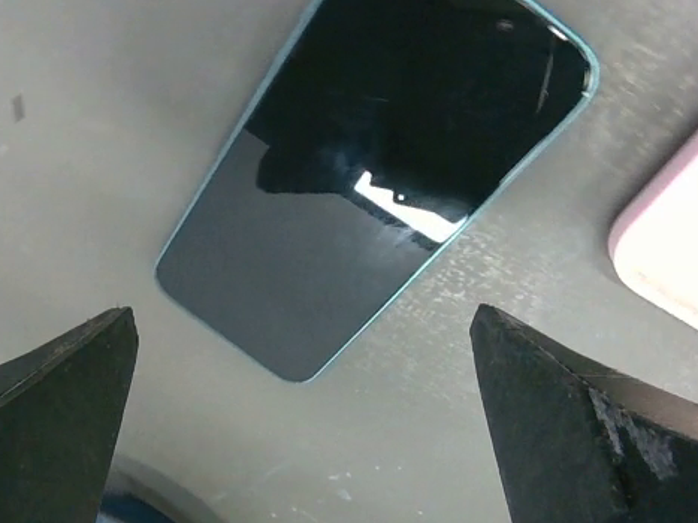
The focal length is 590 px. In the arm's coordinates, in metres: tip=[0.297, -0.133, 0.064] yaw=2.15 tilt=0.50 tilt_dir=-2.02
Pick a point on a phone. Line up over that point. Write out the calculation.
Phone: pixel (420, 76)
Going straight down, the gripper lands at: (340, 253)
Offset right in the image: about 0.022 m
Offset up in the image: about 0.056 m
Image right, in the arm's axes = (cos(yaw), sin(yaw)) = (cos(2.15), sin(2.15)) = (-0.547, 0.837)
Image up, in the arm's axes = (-sin(yaw), cos(yaw)) = (-0.837, -0.547)
Move = offset right * image right + offset up * image up = 0.022 * (-0.547, 0.837) + 0.056 * (-0.837, -0.547) = (-0.059, -0.012) m
New position = tip + move = (0.297, -0.133) + (-0.059, -0.012) = (0.238, -0.145) m
Length of the move = sqrt((-0.059)^2 + (-0.012)^2) = 0.060 m
Lined up to begin with (within 0.02 m)? 0.060 >= 0.02, so no
